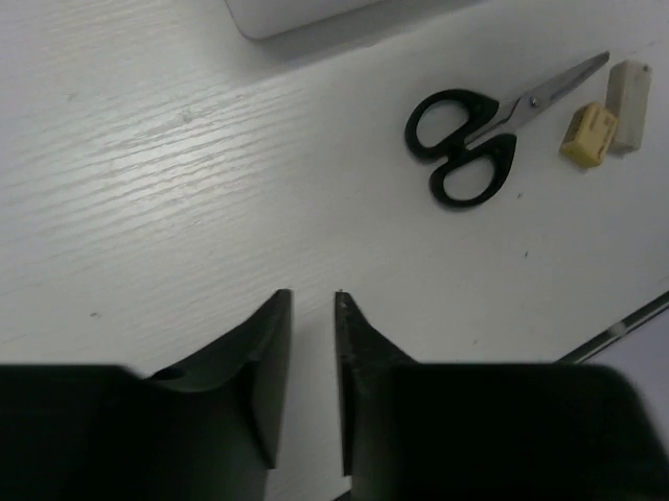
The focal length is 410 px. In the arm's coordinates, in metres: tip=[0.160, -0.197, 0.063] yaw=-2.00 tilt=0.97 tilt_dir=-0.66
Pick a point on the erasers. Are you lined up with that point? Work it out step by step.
Erasers: at (589, 135)
Going straight down, the gripper lands at: (281, 294)
Offset right in the picture ~ 0.178 m
Offset up in the picture ~ 0.092 m
Picture right, in the arm's axes = (cos(yaw), sin(yaw)) = (cos(-2.00), sin(-2.00)) = (-0.416, -0.909)
Picture up, in the arm's axes = (-sin(yaw), cos(yaw)) = (0.909, -0.416)
Move = offset right * picture right + offset up * picture up = 0.178 * (-0.416, -0.909) + 0.092 * (0.909, -0.416) = (0.010, -0.200) m
Target = tip + move = (0.160, -0.197) + (0.010, -0.200) = (0.170, -0.397) m
Distance to move = sqrt(0.010**2 + (-0.200)**2) = 0.200 m
Lined up (within 0.02 m)? 0.200 >= 0.02, so no
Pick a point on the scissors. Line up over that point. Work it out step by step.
Scissors: at (464, 135)
Going straight down, the gripper lands at: (281, 294)
Offset right in the picture ~ 0.098 m
Offset up in the picture ~ 0.087 m
Picture right, in the arm's axes = (cos(yaw), sin(yaw)) = (cos(-2.00), sin(-2.00)) = (-0.416, -0.909)
Picture up, in the arm's axes = (-sin(yaw), cos(yaw)) = (0.909, -0.416)
Move = offset right * picture right + offset up * picture up = 0.098 * (-0.416, -0.909) + 0.087 * (0.909, -0.416) = (0.038, -0.125) m
Target = tip + move = (0.160, -0.197) + (0.038, -0.125) = (0.198, -0.322) m
Distance to move = sqrt(0.038**2 + (-0.125)**2) = 0.131 m
Already lined up (within 0.02 m)? 0.131 >= 0.02, so no
